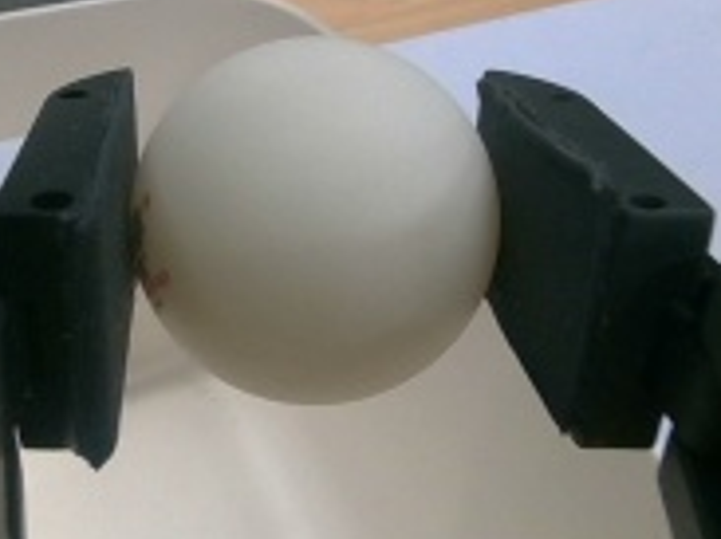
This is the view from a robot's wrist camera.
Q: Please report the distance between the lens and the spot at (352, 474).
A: The depth is 25.6 centimetres.
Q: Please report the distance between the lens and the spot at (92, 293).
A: The depth is 8.1 centimetres.
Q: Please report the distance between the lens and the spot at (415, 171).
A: The depth is 10.3 centimetres.
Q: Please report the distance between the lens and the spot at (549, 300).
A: The depth is 9.7 centimetres.
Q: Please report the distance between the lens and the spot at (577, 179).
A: The depth is 9.1 centimetres.
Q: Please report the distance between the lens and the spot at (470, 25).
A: The depth is 45.3 centimetres.
